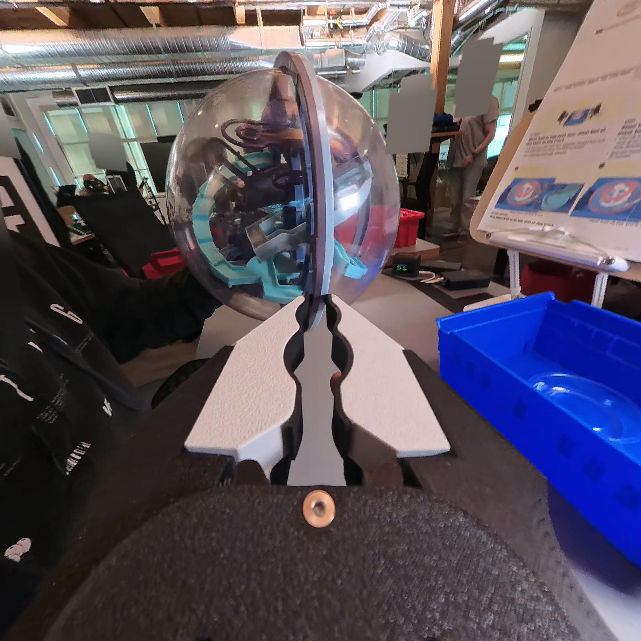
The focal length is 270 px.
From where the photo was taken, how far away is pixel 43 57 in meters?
3.98

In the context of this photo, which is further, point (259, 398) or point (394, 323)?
point (394, 323)

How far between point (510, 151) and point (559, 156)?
9.4 cm

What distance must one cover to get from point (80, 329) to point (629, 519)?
55.5cm

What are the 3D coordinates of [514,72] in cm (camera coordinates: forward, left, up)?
(442.8, -320.2, 408.7)

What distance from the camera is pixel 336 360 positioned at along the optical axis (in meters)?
0.11

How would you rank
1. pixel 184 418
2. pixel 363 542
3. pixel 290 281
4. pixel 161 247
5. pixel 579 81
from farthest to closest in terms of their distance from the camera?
pixel 161 247 > pixel 579 81 > pixel 290 281 > pixel 184 418 > pixel 363 542

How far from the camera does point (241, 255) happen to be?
153mm

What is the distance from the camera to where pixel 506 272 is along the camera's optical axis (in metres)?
1.98

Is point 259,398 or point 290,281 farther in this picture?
point 290,281

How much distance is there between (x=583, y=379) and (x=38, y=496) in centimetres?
60.7

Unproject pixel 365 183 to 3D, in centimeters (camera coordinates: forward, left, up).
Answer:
(14.9, -2.5, 7.6)

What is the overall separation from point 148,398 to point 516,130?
815 mm

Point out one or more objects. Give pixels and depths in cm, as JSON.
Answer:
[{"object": "sign stand", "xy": [572, 139], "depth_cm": 42.3}]

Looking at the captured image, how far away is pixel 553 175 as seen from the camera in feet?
1.45

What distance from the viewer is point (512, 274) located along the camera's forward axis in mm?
550

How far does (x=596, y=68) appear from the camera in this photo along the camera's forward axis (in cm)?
41.0

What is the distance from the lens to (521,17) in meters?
3.64
